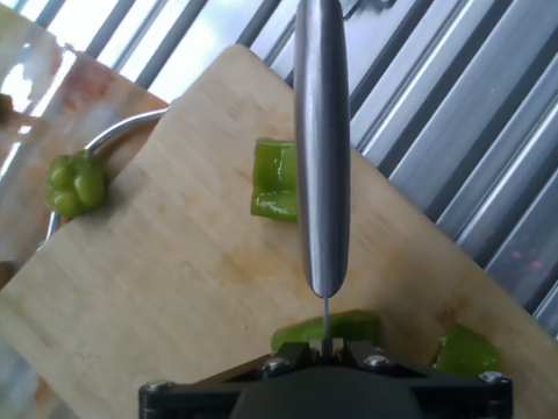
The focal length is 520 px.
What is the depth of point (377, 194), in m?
0.305
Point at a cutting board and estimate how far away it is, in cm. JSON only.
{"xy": [154, 296], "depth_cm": 31.7}
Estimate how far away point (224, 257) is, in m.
0.313
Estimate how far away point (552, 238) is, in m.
0.315
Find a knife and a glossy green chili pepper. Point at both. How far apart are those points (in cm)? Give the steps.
Knife: pixel (322, 83), depth ≈ 14.6 cm
Glossy green chili pepper: pixel (76, 180), depth ≈ 30.3 cm
Offset in the image plane ≈ 14.7 cm
Depth offset = 30.3 - 14.6 = 15.7 cm
Distance = √(offset in the image plane² + depth offset²) = √(14.7² + 15.7²) = 21.5 cm
